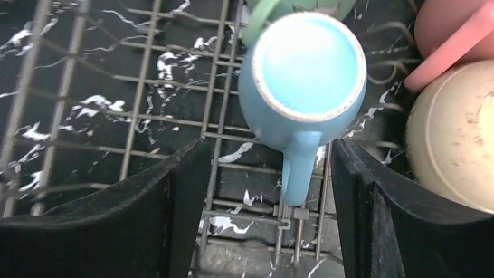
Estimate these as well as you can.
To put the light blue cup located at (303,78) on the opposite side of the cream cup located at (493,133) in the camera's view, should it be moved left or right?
right
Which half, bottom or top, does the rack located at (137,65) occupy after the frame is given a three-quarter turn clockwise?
bottom
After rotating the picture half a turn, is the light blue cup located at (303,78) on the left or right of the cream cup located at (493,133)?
right
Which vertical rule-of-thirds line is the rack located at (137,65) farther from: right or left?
right
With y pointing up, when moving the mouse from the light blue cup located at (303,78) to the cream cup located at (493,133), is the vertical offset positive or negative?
negative
